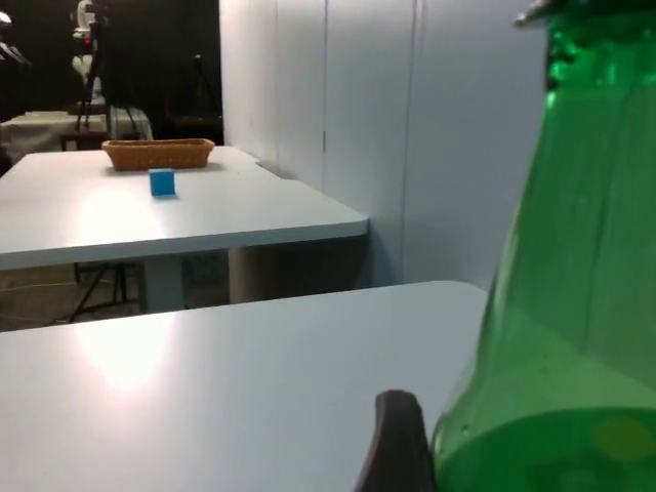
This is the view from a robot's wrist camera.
Question: Need the closer of the spot at pixel [455, 369] and the spot at pixel [174, 50] to the camera. Return JSON.
Answer: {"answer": "spot at pixel [455, 369]"}

Question: Give an estimate of the distance between the spot at pixel [455, 369] and the spot at pixel [174, 50]. Use centimeters. Return JSON.
Answer: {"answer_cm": 426.8}

Question: Tell me which of the spot at pixel [600, 322] and the spot at pixel [440, 312] sits nearer to the lens. Return JSON.
Answer: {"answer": "spot at pixel [600, 322]"}

Question: The spot at pixel [35, 164] vs the spot at pixel [511, 375], which is nearer the lens? Return JSON.
Answer: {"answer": "spot at pixel [511, 375]"}

